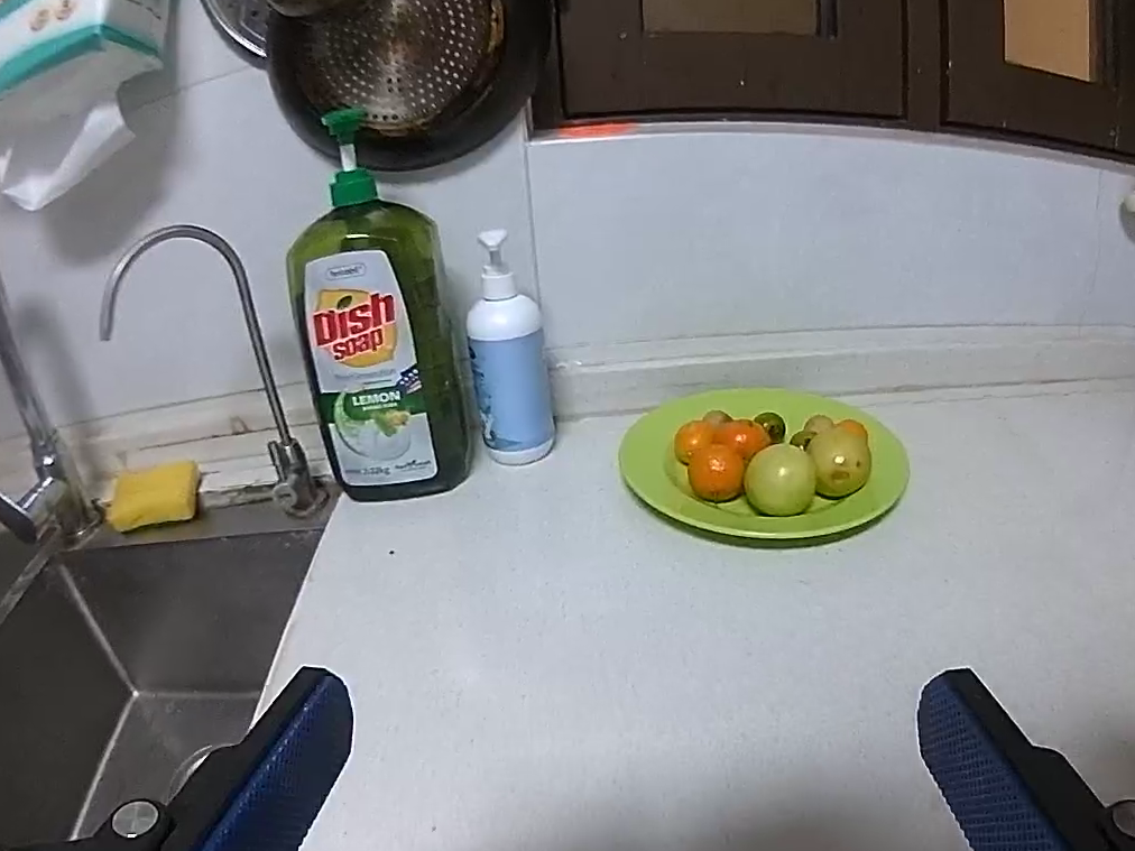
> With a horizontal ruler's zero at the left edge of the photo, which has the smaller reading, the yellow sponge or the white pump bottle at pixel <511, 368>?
the yellow sponge
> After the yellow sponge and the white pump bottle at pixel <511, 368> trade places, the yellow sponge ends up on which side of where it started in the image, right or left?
right
